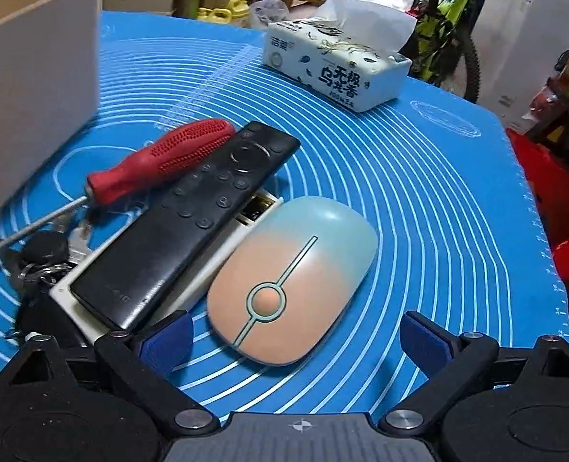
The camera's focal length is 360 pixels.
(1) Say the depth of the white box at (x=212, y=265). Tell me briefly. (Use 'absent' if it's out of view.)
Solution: About 6.5 in.
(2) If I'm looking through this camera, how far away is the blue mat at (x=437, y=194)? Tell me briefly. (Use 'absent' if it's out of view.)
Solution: Somewhere near 10.4 in.
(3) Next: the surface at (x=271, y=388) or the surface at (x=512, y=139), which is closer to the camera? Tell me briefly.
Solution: Should be the surface at (x=271, y=388).
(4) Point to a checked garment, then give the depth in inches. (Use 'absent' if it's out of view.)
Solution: absent
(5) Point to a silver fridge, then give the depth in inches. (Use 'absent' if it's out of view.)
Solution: absent
